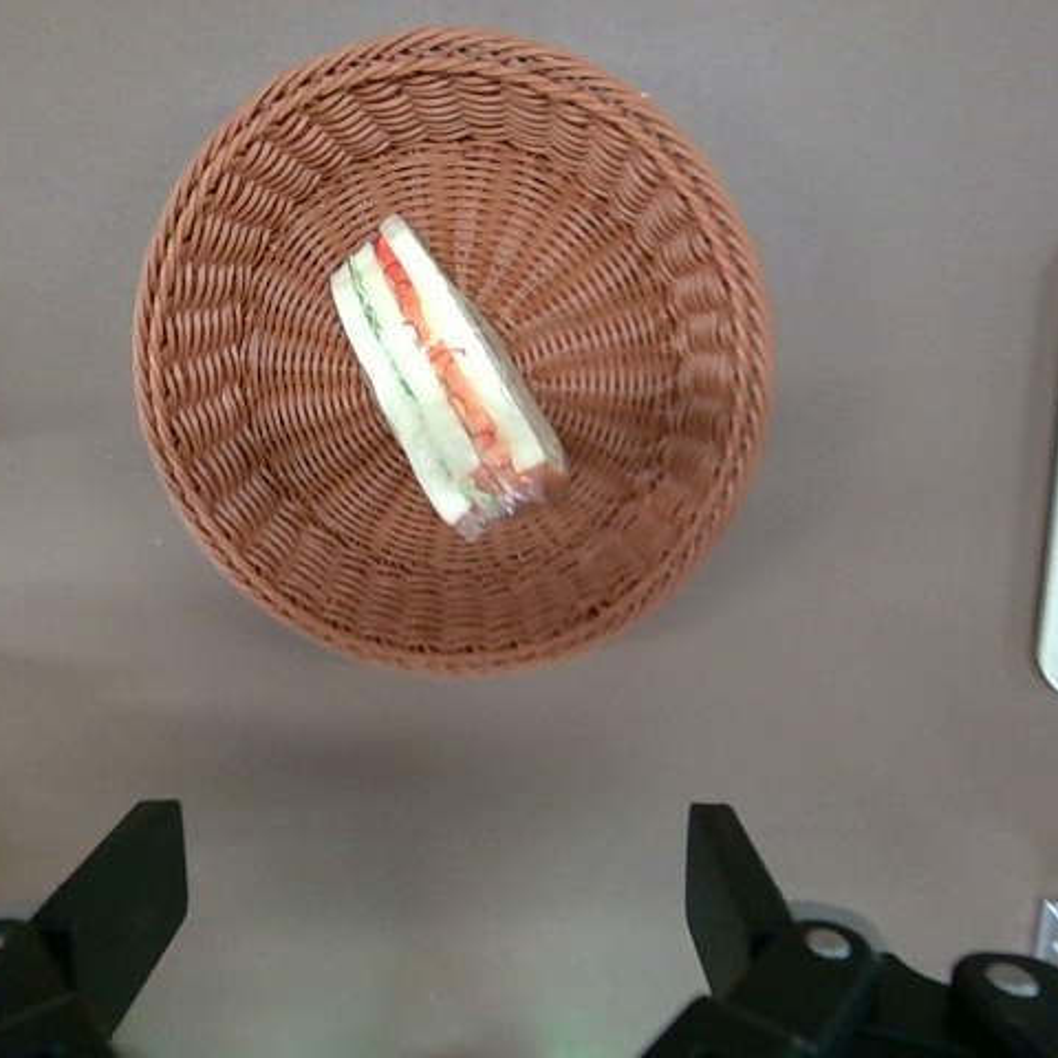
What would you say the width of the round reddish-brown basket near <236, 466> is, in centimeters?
29.0 centimeters.
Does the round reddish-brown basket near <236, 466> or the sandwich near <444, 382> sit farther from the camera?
The round reddish-brown basket.
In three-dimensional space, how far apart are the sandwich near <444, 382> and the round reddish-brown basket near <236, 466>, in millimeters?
144 millimeters.
